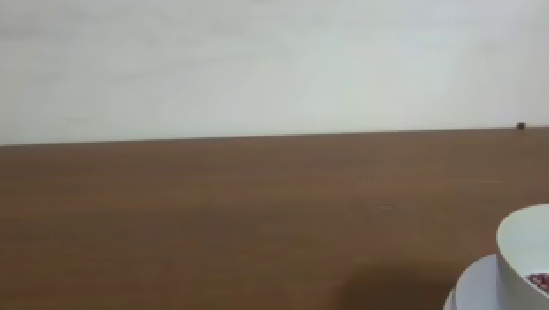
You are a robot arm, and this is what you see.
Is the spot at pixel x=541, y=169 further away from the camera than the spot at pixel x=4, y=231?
yes

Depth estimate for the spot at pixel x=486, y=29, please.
66.4 centimeters

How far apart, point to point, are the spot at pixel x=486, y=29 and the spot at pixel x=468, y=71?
4.8 centimeters

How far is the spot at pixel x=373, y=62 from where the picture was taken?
65.0 centimeters

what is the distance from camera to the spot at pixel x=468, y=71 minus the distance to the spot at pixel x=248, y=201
17.4 centimeters

